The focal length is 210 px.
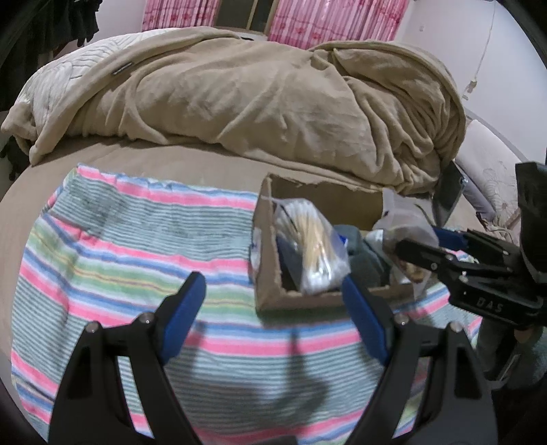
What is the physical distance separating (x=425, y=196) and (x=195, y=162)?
0.694 m

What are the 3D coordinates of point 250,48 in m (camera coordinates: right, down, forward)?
(-0.057, -0.458, 0.416)

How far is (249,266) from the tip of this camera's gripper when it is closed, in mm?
85

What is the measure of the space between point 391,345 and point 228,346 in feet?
0.453

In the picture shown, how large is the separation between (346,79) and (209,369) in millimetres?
607

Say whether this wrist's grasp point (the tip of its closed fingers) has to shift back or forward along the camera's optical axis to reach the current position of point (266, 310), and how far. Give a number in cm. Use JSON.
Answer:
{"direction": "forward", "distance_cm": 5.7}

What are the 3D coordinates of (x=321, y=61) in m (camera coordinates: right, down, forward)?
(0.140, -0.455, 0.456)

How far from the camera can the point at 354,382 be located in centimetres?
14.8

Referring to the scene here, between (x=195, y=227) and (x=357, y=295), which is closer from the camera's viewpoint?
(x=357, y=295)

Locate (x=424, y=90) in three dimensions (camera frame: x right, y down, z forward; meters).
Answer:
(0.352, -0.302, 0.315)

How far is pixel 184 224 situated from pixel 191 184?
0.326 ft

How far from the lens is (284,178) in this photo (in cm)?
21.5

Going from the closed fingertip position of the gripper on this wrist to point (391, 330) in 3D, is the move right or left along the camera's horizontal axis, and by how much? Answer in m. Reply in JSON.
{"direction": "right", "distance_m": 0.048}

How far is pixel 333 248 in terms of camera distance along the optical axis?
0.159 m

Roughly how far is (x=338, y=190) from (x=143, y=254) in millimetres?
231

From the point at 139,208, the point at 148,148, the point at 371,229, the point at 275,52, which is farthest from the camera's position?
the point at 275,52

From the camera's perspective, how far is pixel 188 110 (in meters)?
0.313

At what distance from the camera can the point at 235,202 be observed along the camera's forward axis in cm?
25.0

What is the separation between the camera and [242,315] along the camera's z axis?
176mm

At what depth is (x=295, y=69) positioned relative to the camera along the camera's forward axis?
1.355 feet

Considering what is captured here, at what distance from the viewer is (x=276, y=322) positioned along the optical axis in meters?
0.183

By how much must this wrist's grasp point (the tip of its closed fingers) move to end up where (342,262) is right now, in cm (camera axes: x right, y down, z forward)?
(5.4, -0.3, 2.2)

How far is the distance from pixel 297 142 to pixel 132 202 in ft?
0.986

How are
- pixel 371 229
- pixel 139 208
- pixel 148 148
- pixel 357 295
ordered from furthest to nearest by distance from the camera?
pixel 148 148 → pixel 371 229 → pixel 139 208 → pixel 357 295

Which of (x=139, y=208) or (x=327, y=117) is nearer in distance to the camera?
(x=139, y=208)

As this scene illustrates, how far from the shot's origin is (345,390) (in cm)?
14.2

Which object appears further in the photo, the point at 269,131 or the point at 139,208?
the point at 269,131
